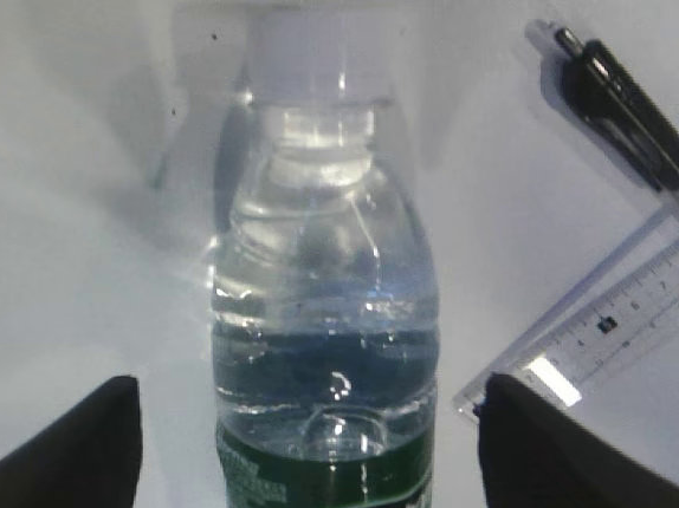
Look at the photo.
Q1. From the wrist cam's point of view, where is the bottle at <325, 295> relative to the gripper's aim, horizontally and vertically (millimetres)? Digits only. Positive means right and up.
A1. +3, +19

Q2. What's the forward offset of the bottle at <325, 295> from the fingertips along the tool axis (millimetres)? Digits only.
A2. 18

Q3. Forward distance along the gripper's axis, fingertips to the ruler at <620, 313> (millimetres)? Digits only.
A3. 72

